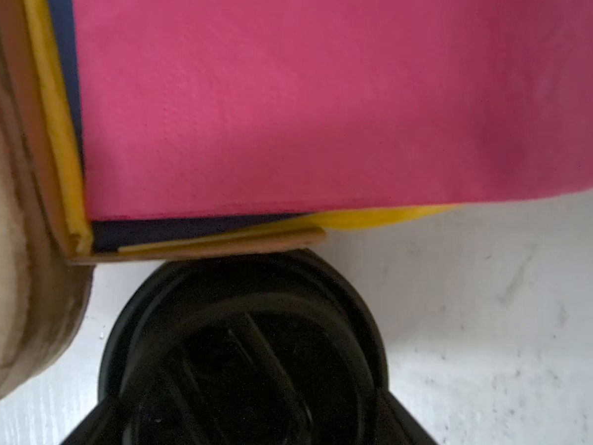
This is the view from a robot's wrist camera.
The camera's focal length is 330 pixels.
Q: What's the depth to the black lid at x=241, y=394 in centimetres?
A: 9.5
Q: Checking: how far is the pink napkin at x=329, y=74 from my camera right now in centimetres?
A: 7.6
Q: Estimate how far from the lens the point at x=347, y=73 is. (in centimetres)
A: 7.6
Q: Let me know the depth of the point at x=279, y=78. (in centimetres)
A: 7.4
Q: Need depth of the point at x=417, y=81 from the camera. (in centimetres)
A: 7.8
